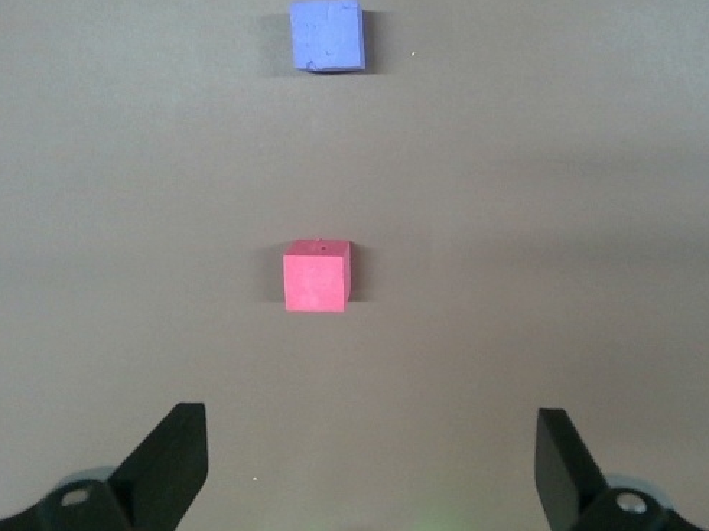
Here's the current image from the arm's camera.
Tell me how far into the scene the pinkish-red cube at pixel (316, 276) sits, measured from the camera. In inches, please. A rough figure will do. From the lens, the pinkish-red cube at pixel (316, 276) is about 22 in away.
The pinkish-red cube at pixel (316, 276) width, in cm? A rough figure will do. The physical width of the pinkish-red cube at pixel (316, 276) comes out to 7 cm.
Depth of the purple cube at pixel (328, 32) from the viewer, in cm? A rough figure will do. Looking through the camera, the purple cube at pixel (328, 32) is about 50 cm away.
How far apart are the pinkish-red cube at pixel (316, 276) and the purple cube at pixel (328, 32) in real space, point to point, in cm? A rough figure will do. Measured in 3D, the distance from the pinkish-red cube at pixel (316, 276) to the purple cube at pixel (328, 32) is 23 cm.
